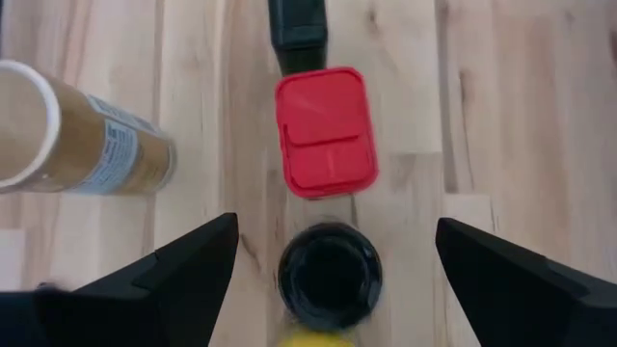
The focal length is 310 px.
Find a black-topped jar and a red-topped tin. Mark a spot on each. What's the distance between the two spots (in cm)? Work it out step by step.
Black-topped jar: pixel (330, 275), depth ~ 12.9 cm
Red-topped tin: pixel (325, 130), depth ~ 15.9 cm
Offset in the image plane ~ 6.4 cm
Depth offset = 15.9 - 12.9 = 3.0 cm
Distance = sqrt(offset in the image plane**2 + depth offset**2) = sqrt(6.4**2 + 3.0**2) = 7.1 cm
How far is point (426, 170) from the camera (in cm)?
23.6
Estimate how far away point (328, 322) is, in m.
0.128
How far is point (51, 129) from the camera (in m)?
0.135
